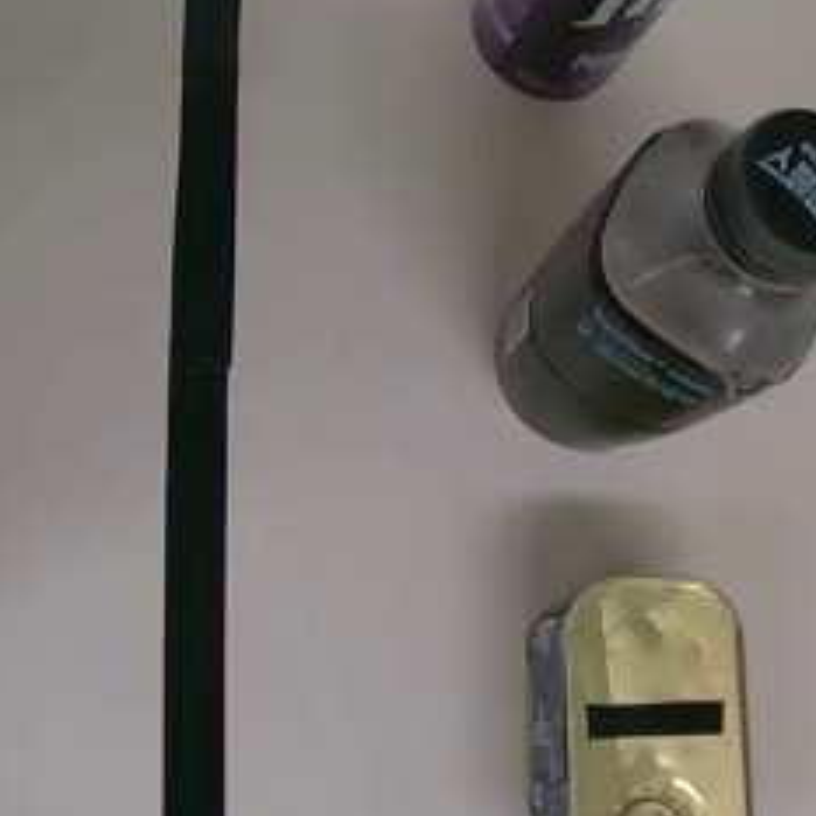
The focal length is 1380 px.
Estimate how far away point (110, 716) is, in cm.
40.3
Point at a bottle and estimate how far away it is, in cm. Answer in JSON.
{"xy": [684, 295], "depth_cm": 34.8}
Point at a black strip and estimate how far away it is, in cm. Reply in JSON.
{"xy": [201, 295], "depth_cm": 44.4}
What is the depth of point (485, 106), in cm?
49.2
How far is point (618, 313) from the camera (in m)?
0.362
